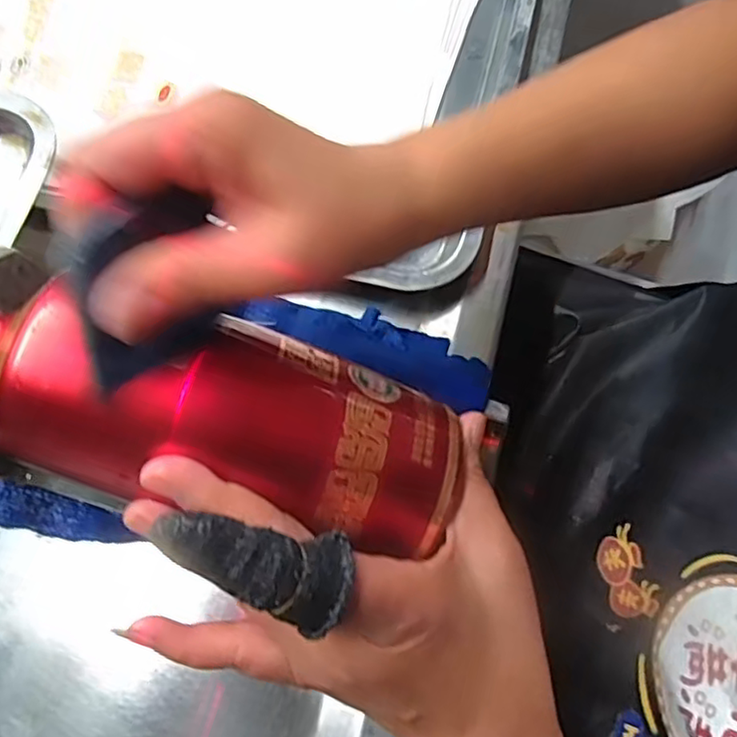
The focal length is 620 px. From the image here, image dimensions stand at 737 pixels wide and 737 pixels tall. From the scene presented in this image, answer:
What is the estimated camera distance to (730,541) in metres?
0.265

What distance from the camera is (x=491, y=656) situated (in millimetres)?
221

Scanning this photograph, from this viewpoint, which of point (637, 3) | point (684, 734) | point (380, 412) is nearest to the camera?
point (380, 412)

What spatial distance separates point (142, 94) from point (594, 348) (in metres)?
0.337

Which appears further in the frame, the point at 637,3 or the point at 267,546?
the point at 637,3

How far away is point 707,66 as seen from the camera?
0.263 m

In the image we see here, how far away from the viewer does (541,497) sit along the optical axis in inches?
15.83

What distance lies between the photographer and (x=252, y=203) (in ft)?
0.628

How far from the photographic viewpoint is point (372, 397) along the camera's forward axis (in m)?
0.240

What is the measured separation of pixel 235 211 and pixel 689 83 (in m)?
0.199

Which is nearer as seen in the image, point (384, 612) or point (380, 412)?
point (384, 612)

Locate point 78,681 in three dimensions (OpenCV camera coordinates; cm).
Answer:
(-14.4, 15.3, 29.9)

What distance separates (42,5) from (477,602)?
0.469 meters

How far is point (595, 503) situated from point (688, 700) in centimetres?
11.1

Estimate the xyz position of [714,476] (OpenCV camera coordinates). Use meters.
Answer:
(0.136, 0.042, 0.269)

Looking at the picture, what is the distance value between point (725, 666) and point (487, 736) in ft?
0.327

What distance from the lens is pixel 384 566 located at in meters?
0.202

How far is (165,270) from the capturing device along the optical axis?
0.613 feet

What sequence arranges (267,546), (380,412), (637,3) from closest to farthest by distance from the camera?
(267,546) → (380,412) → (637,3)

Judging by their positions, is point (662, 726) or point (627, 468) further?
point (627, 468)

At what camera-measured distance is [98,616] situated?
30.6 cm

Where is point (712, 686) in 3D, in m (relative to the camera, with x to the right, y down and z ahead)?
(0.127, 0.119, 0.257)

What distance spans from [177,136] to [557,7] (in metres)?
0.353
